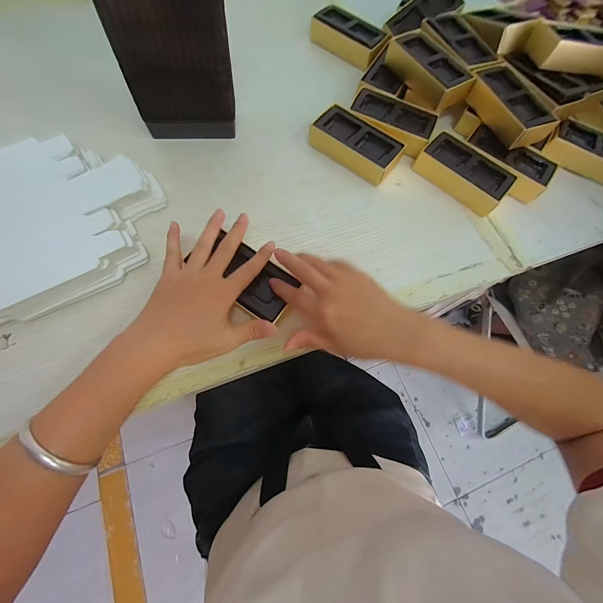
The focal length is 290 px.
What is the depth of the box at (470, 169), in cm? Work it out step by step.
Endpoints: (425, 147), (502, 199)
Physical size ~ 12.0 cm
Size in the image = sqrt((502 - 425)**2 + (199 - 147)**2) = 93 px
Depth = focal length * physical size / size in the image = 290 * 12.0 / 93 = 37.4 cm
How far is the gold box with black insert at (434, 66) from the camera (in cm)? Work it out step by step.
Endpoints: (394, 37), (459, 101)
Physical size ~ 12.5 cm
Size in the image = sqrt((459 - 394)**2 + (101 - 37)**2) = 91 px
Depth = focal length * physical size / size in the image = 290 * 12.5 / 91 = 39.8 cm
